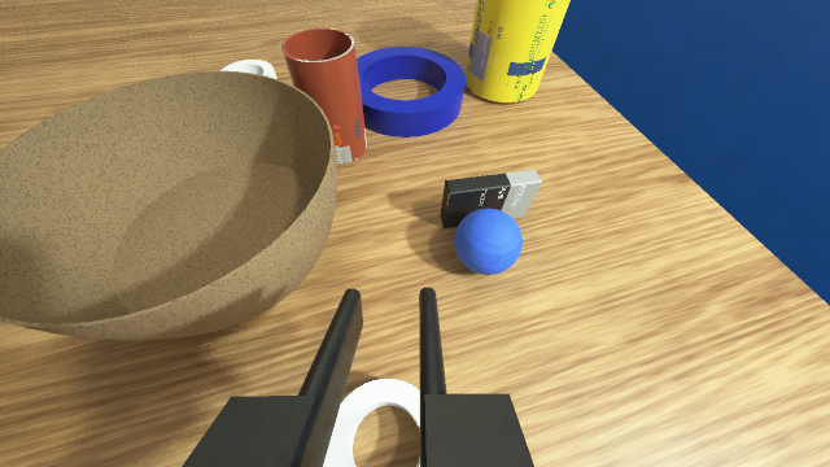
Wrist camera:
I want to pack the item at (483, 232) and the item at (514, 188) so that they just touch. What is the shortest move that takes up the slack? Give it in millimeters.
7 millimetres

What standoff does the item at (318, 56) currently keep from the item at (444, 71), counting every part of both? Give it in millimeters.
9 millimetres

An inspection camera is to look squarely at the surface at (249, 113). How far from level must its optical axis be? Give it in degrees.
12 deg

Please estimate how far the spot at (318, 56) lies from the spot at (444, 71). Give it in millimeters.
120 millimetres

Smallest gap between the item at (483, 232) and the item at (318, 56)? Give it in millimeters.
109 millimetres

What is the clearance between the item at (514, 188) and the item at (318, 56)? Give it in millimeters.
86 millimetres

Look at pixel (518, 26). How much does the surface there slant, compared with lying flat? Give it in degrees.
90 deg

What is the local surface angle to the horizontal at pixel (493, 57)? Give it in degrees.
90 deg

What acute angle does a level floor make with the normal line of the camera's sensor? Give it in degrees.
56 deg

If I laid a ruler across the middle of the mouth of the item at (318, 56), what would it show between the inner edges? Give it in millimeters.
41 millimetres

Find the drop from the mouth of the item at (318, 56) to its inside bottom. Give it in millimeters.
76 millimetres

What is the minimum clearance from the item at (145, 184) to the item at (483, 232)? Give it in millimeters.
72 millimetres

